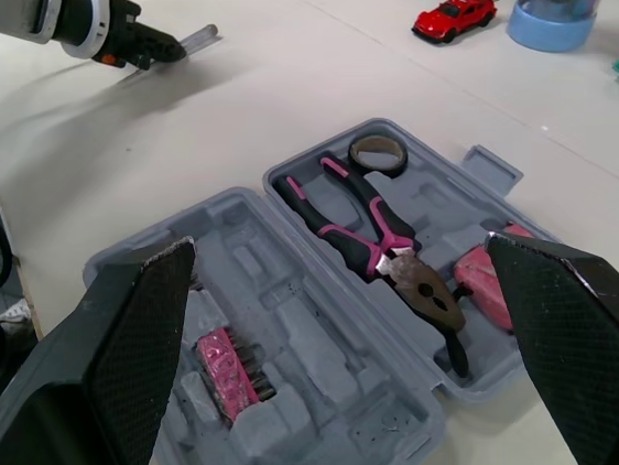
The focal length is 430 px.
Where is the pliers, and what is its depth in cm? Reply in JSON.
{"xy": [390, 259], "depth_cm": 26.4}
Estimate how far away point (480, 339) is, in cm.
23.0
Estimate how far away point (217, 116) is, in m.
0.397
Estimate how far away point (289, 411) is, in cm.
20.9
